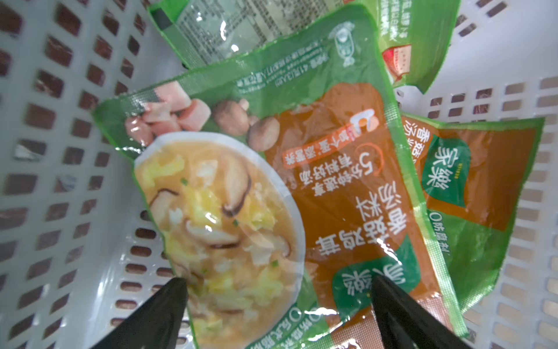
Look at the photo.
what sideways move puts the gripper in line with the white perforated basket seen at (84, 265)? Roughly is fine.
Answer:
The left/right displacement of the white perforated basket seen at (84, 265) relative to the tool tip is 0.10 meters left.
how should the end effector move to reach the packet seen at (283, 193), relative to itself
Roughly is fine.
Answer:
In the end effector's own frame, reaching the packet seen at (283, 193) takes a move of 0.00 meters right, 0.04 meters up and 0.01 meters forward.
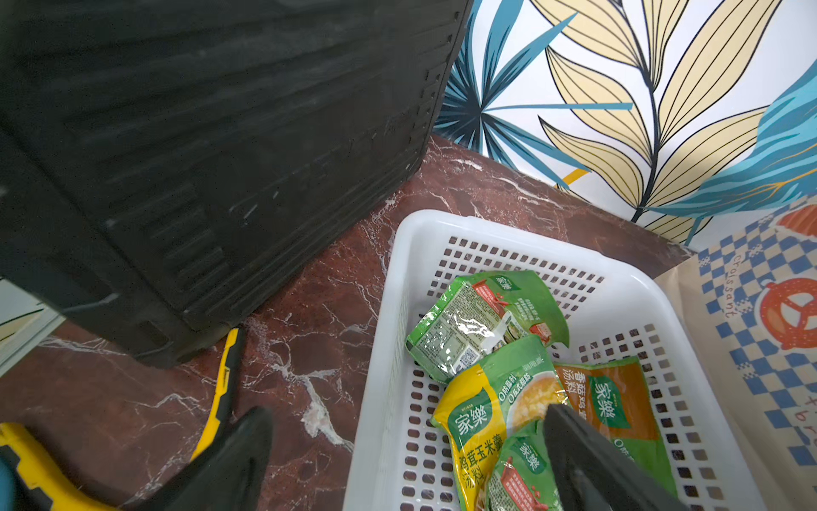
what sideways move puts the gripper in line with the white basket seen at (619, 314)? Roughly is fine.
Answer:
The left/right displacement of the white basket seen at (619, 314) relative to the tool tip is 0.22 meters right.
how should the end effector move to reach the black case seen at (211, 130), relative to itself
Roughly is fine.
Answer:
In the end effector's own frame, reaching the black case seen at (211, 130) takes a move of 0.09 meters left, 0.08 meters up and 0.08 meters forward.
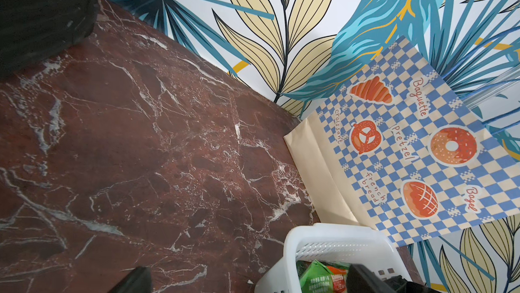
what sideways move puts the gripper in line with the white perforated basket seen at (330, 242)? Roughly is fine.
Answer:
The left/right displacement of the white perforated basket seen at (330, 242) relative to the tool tip is 0.10 meters right.
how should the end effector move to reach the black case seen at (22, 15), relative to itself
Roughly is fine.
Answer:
In the end effector's own frame, reaching the black case seen at (22, 15) takes a move of 0.20 meters left, 0.11 meters up and 0.15 meters forward.
